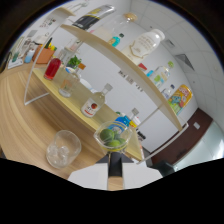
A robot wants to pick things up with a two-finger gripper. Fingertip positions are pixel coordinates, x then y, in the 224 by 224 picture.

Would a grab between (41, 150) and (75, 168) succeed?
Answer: No

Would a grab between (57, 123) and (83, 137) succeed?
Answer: No

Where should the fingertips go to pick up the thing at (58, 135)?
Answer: [[50, 134], [79, 158]]

